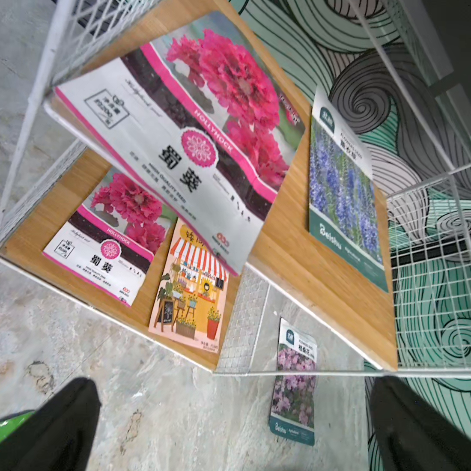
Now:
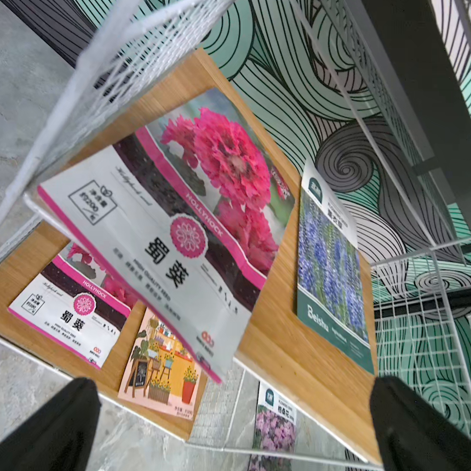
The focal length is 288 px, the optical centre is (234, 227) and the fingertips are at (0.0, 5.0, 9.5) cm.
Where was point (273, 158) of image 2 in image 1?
[281, 85]
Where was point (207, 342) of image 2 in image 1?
[223, 242]
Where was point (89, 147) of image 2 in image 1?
[98, 60]
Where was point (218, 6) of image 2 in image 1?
out of view
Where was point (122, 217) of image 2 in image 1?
[135, 124]
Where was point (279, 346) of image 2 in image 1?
[292, 256]
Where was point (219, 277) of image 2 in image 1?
[231, 187]
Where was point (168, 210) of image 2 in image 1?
[178, 122]
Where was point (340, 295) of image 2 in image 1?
[353, 220]
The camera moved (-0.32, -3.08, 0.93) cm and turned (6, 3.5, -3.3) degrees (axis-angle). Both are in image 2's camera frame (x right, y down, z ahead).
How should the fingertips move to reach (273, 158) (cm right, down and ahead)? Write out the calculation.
Match in image 1: (281, 85)
Lens distortion: small, but non-square pixels can throw off triangulation
Estimated depth ≈ 26.8 cm
Right of the camera ≈ 3.6 cm
Down from the camera ≈ -6.1 cm
From the fingertips = (right, down, depth) - fingertips = (3.6, -6.1, 26.8) - (0.0, 5.0, 9.5) = (3.6, -11.1, 17.3) cm
Would the fingertips close on that exact spot? no
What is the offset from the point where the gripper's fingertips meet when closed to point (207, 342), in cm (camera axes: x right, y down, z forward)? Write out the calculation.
Match in image 1: (223, 242)
Lens distortion: small, but non-square pixels can throw off triangulation
Estimated depth ≈ 14.3 cm
Right of the camera ≈ -1.3 cm
Down from the camera ≈ 5.3 cm
From the fingertips = (right, down, depth) - fingertips = (-1.3, 5.3, 14.3) - (0.0, 5.0, 9.5) = (-1.3, 0.3, 4.8) cm
Would the fingertips close on that exact spot? no
